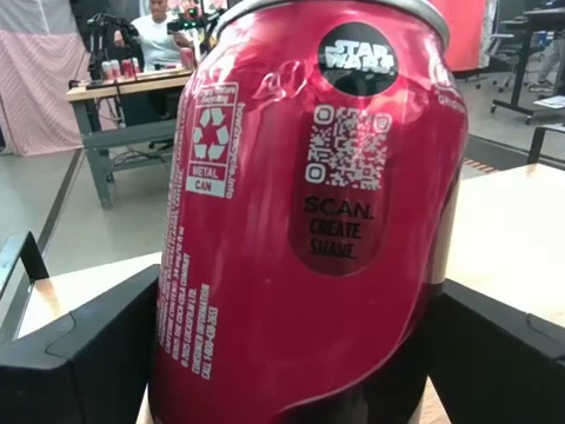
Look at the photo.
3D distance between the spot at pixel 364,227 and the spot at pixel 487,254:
188 mm
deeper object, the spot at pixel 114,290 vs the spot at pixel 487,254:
The spot at pixel 487,254
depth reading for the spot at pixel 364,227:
66 mm
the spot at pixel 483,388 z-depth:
76 mm
